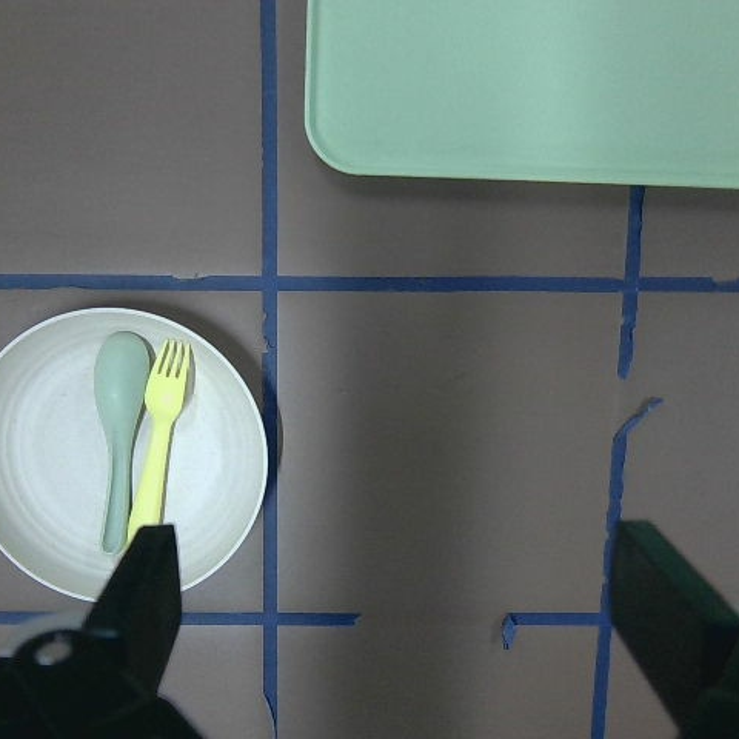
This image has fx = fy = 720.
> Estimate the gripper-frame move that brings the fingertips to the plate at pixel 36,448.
Left 22.6 cm, down 8.4 cm and forward 31.5 cm.
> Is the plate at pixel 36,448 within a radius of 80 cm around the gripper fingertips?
Yes.
